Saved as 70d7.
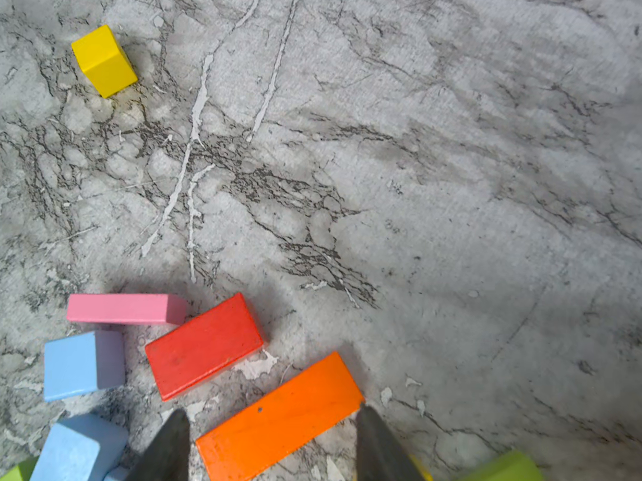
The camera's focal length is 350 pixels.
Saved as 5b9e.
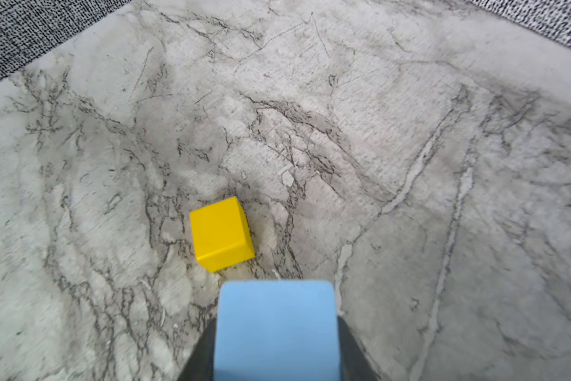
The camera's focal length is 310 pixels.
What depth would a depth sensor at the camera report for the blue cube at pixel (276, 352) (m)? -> 0.073 metres
